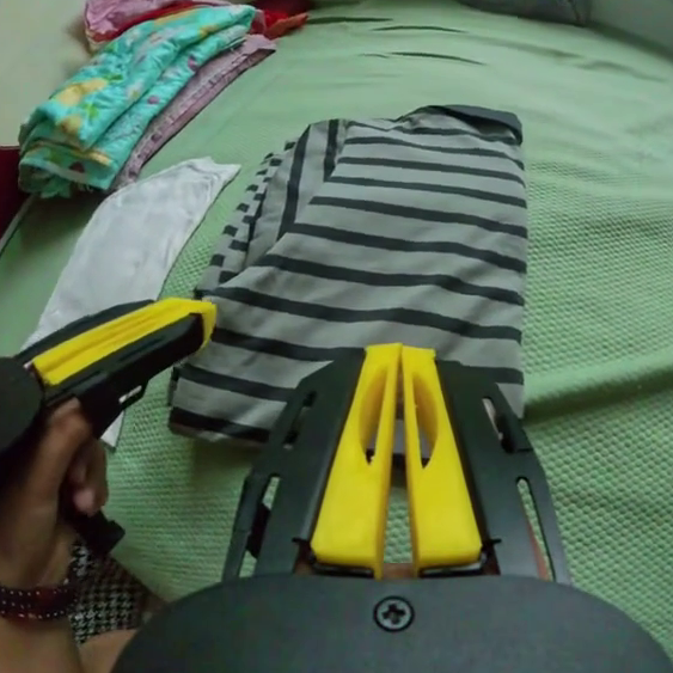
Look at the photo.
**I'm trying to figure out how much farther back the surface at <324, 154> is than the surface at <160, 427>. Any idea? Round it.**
The surface at <324, 154> is farther by 6 cm.

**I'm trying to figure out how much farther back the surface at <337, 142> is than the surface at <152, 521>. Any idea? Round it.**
The surface at <337, 142> is farther by 9 cm.

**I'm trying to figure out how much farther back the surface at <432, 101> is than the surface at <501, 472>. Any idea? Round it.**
The surface at <432, 101> is farther by 35 cm.

